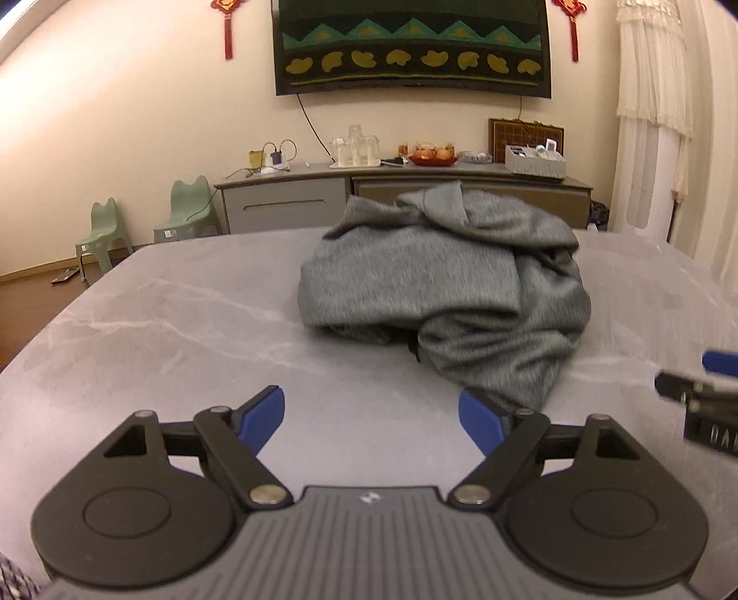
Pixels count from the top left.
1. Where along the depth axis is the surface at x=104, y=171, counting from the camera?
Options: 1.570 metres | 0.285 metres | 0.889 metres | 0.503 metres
1.570 metres
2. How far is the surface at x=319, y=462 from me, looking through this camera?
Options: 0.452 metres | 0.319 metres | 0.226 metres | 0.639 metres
0.226 metres
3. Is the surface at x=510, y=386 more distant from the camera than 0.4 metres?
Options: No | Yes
No
